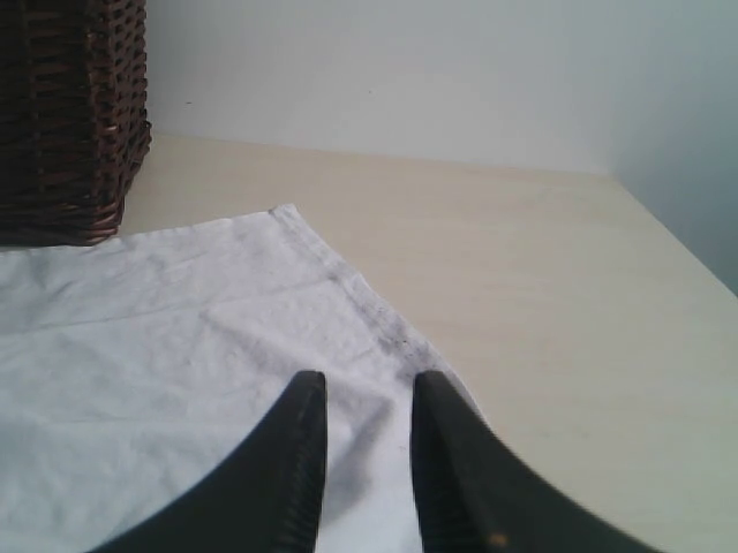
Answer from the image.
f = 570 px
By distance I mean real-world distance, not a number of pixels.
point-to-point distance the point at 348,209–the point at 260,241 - 0.115 m
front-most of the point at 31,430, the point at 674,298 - the point at 31,430
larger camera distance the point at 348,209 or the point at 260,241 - the point at 348,209
